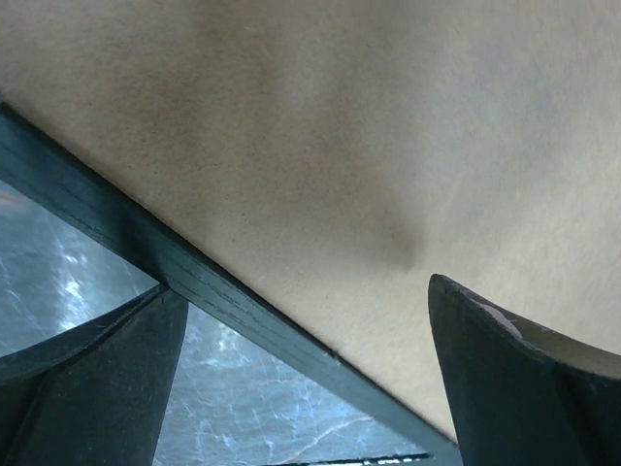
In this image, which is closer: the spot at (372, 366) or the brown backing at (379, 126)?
brown backing at (379, 126)

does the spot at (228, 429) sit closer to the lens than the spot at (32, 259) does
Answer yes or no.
no

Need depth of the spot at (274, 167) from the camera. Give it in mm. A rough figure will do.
121

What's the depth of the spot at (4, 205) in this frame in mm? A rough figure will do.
118

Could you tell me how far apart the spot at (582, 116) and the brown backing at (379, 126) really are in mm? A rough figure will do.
69

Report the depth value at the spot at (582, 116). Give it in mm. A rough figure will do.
133

